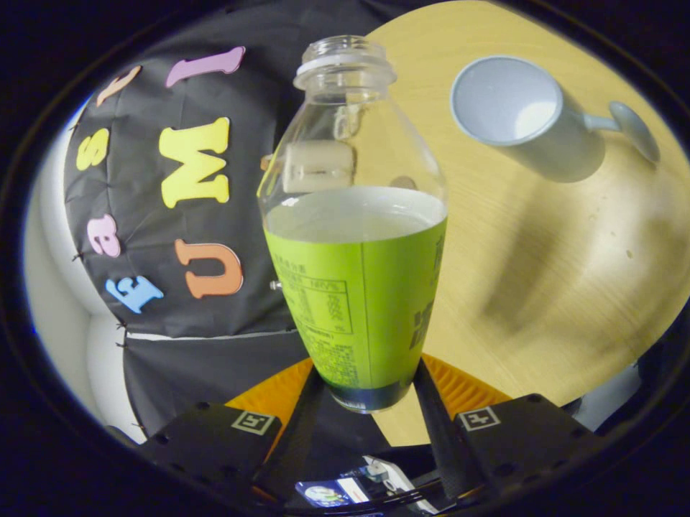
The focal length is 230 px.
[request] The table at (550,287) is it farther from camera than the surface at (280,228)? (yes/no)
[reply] Yes.
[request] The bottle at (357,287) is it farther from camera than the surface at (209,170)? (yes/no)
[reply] No.
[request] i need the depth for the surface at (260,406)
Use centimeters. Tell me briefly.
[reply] The z-distance from the camera to the surface at (260,406) is 7.9 centimeters.
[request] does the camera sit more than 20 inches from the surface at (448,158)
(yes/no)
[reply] No.
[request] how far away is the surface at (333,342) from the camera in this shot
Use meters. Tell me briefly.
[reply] The surface at (333,342) is at a depth of 0.080 meters.
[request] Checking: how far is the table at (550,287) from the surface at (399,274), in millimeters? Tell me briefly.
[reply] The table at (550,287) and the surface at (399,274) sit about 174 millimeters from each other.
